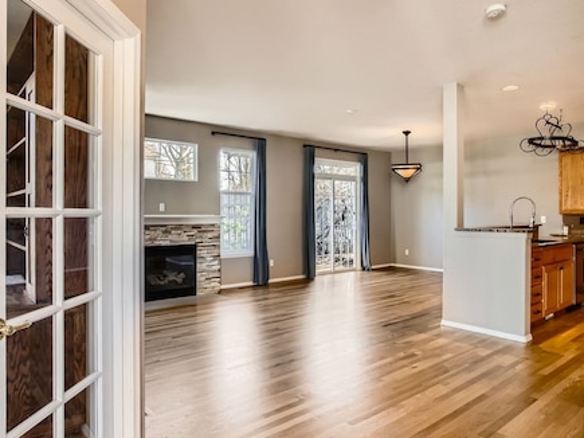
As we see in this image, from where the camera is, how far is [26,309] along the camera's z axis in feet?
4.32

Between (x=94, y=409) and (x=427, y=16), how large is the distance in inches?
122

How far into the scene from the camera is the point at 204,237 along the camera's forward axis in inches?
253

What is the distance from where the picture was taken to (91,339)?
1669mm

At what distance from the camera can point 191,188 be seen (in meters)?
6.49

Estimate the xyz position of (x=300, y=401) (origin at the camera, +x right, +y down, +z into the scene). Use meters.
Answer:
(0.05, 1.22, 2.81)

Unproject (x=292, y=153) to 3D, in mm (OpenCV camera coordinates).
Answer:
(-9, -1248, 7826)

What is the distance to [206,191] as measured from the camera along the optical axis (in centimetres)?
665

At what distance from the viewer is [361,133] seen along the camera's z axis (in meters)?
7.48

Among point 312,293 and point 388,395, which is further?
point 312,293

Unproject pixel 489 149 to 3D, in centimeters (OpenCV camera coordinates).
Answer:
(375, -132, 793)

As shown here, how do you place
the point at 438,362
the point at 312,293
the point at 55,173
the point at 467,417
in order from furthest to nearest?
the point at 312,293, the point at 438,362, the point at 467,417, the point at 55,173

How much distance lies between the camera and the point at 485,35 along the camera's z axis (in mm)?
3251

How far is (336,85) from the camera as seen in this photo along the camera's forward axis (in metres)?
4.61

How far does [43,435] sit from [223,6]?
8.51 feet

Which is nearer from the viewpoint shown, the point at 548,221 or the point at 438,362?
the point at 438,362

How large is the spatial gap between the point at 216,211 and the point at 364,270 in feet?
12.1

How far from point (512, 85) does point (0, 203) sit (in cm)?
492

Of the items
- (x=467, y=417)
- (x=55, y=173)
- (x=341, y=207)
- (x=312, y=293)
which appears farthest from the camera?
(x=341, y=207)

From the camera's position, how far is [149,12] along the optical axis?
2.82 meters

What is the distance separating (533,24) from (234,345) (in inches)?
144

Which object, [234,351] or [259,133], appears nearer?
[234,351]

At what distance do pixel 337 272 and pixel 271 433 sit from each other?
6.37 m
